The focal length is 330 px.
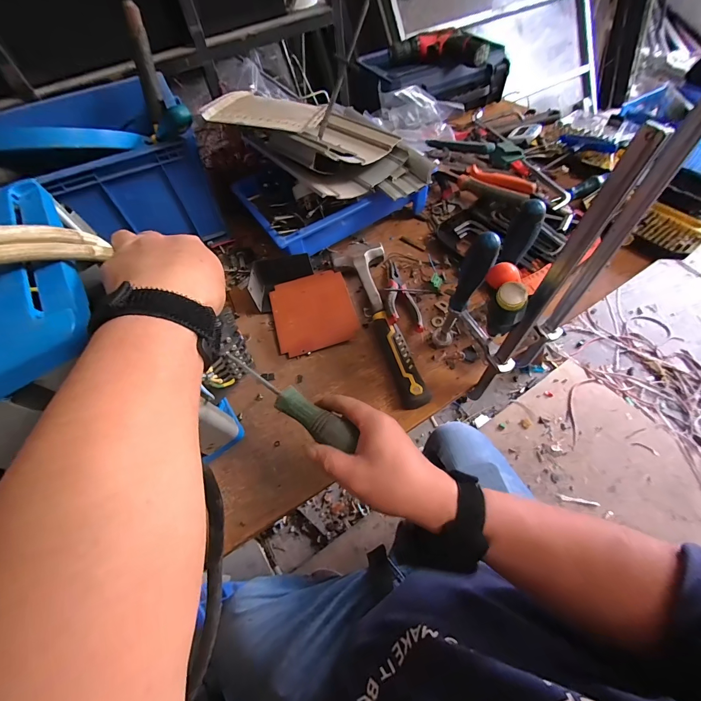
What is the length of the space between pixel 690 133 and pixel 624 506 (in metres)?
1.003

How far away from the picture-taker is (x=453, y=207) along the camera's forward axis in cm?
63.0

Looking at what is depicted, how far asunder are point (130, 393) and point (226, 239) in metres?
0.566

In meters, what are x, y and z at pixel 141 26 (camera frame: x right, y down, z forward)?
(-0.330, -0.513, 0.519)

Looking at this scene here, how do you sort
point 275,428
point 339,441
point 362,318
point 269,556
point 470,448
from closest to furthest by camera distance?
point 339,441, point 275,428, point 362,318, point 470,448, point 269,556

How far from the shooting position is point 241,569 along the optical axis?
0.921m

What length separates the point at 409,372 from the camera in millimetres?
441

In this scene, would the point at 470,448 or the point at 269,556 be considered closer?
the point at 470,448

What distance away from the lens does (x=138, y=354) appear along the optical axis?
0.546 feet

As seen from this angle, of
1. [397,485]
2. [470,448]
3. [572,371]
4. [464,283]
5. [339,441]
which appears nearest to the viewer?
[397,485]

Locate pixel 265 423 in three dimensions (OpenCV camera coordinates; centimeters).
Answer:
(-11.4, 9.8, 44.0)

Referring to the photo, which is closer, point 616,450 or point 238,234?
point 238,234

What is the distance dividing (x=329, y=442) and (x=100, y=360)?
0.615 ft

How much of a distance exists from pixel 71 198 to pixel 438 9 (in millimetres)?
1600

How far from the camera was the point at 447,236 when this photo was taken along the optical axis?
583 mm

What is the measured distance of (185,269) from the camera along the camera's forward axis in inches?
8.65

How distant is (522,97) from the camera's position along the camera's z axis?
1561 mm

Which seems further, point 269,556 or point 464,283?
point 269,556

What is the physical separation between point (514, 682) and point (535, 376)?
43.72 inches

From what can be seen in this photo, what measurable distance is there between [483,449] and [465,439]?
1.46 inches

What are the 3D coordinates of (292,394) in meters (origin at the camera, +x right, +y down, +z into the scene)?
(-0.057, 0.043, 0.321)

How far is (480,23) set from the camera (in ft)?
4.659

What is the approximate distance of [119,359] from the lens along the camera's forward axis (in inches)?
6.34
